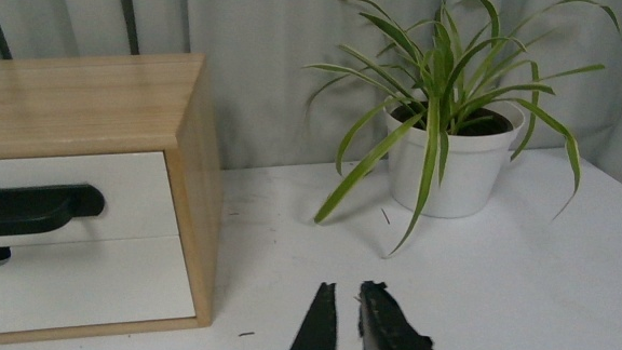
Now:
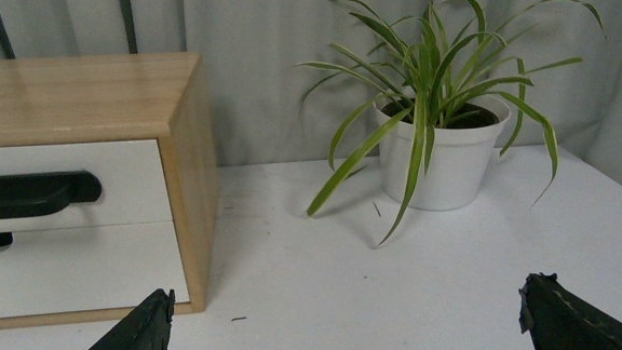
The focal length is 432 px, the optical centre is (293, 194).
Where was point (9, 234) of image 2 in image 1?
[7, 249]
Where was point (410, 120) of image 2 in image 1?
[422, 126]
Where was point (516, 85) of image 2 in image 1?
[532, 92]
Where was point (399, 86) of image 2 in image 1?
[409, 90]
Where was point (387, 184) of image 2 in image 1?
[395, 189]
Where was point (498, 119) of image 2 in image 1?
[512, 125]
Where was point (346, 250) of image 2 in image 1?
[355, 259]
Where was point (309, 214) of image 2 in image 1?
[316, 221]
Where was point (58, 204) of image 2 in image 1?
[60, 220]
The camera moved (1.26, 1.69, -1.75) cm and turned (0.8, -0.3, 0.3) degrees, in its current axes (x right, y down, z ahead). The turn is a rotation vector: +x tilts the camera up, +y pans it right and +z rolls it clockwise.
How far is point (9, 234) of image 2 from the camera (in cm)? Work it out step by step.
In image 1: (7, 249)
Lens distortion: small
With the camera's turn undone = (7, 249) rotated by (-0.8, 0.3, -0.3) degrees = (10, 256)
Shift in y = 256 - 234 = 22 px
Pixels from centre = 256 - 194 = 62 px
Depth = (focal length * move down - pixels from centre * move ahead) / shift = (432 * 1.69 - 62 * (-1.75)) / 22 = (730.08 - (-108.5)) / 22 = 838.58 / 22 = 38.1 cm
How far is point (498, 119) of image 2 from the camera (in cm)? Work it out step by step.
In image 1: (512, 125)
Lens distortion: small
With the camera's turn undone = (512, 125) rotated by (-0.8, 0.3, -0.3) degrees = (514, 130)
Shift in x = 514 - 498 = 16 px
Pixels from centre = 514 - 293 = 221 px
Depth = (focal length * move right - pixels from centre * move ahead) / shift = (432 * 1.26 - 221 * (-1.75)) / 16 = (544.32 - (-386.75)) / 16 = 931.07 / 16 = 58.2 cm
